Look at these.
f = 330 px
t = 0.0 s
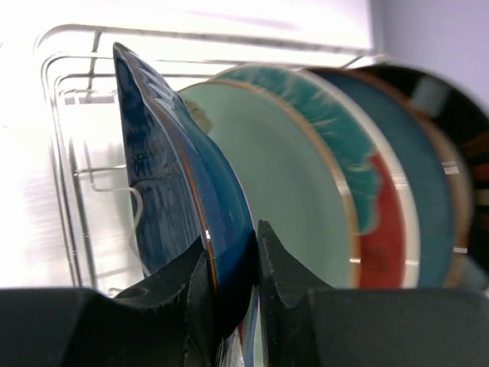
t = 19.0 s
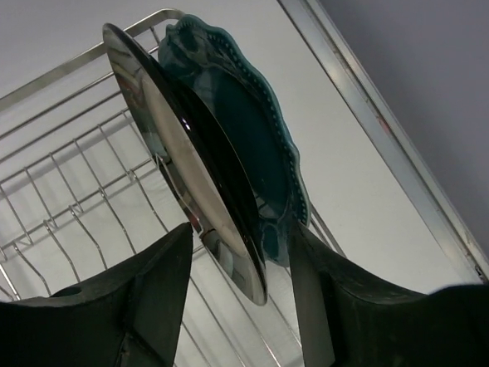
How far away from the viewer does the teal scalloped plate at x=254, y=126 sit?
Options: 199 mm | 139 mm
199 mm
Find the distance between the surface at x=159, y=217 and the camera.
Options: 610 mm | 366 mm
366 mm
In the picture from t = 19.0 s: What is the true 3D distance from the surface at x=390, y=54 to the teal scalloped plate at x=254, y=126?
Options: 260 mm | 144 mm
260 mm
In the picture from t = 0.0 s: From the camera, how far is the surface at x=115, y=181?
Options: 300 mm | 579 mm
300 mm
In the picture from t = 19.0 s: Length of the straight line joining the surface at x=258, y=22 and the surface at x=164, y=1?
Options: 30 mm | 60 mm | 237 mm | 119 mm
119 mm
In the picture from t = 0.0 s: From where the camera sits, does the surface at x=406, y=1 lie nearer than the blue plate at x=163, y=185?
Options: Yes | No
No
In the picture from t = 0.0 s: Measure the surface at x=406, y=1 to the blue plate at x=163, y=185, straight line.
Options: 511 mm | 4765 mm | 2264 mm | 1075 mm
511 mm
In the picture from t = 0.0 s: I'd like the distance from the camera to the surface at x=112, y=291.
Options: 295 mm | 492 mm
295 mm
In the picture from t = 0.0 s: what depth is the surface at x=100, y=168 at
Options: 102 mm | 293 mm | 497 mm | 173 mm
293 mm
